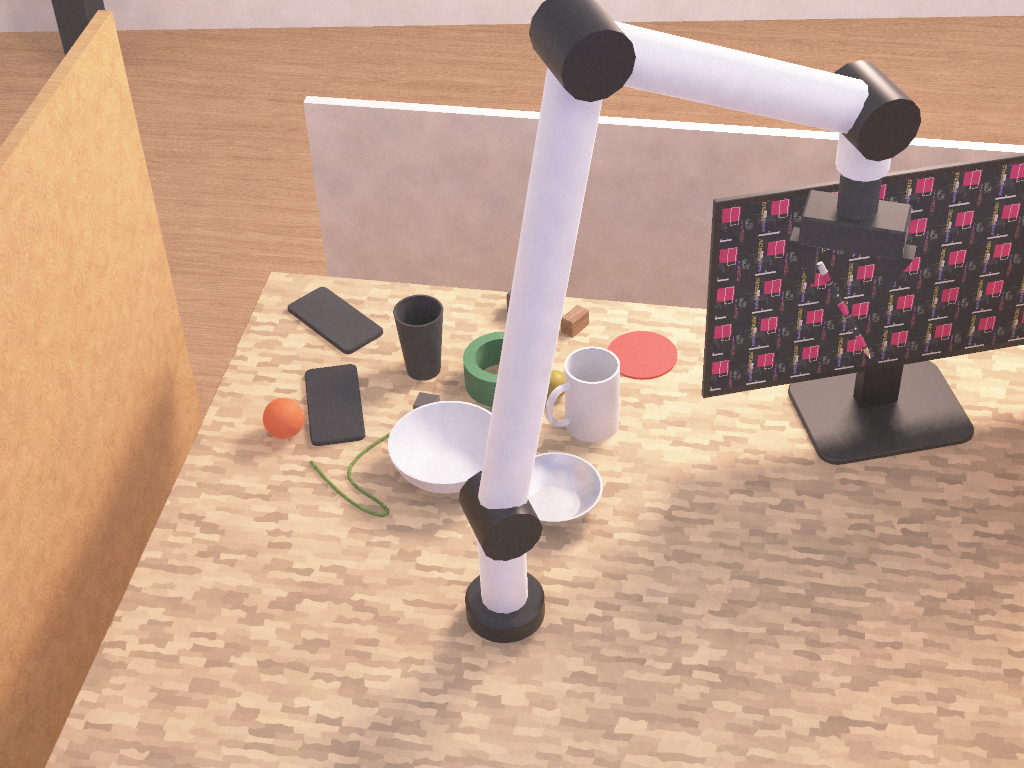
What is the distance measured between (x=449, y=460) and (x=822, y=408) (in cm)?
51.8

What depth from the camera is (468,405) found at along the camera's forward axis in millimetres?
2211

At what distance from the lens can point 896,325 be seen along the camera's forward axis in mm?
2138

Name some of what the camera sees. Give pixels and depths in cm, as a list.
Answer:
- bowl (440, 445): 222.2 cm
- phone (335, 320): 242.2 cm

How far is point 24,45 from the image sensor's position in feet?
15.070

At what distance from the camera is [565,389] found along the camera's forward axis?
2.172m

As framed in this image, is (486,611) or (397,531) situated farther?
(397,531)

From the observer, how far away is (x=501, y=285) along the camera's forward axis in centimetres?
283.8

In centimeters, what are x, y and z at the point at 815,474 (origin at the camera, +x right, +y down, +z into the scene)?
(40.3, 12.0, 216.6)

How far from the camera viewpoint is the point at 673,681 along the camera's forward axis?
75.72 inches

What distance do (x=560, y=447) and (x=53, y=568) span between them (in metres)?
0.720

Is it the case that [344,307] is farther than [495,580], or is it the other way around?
[344,307]

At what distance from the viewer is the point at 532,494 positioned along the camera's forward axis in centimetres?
215.0

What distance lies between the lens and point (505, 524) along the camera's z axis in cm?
184.0

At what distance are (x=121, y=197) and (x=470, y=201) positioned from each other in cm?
61.6

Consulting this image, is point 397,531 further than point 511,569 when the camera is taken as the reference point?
Yes

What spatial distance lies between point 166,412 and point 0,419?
578 millimetres

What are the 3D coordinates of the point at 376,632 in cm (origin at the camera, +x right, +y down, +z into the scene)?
(-16.6, 30.4, 199.3)
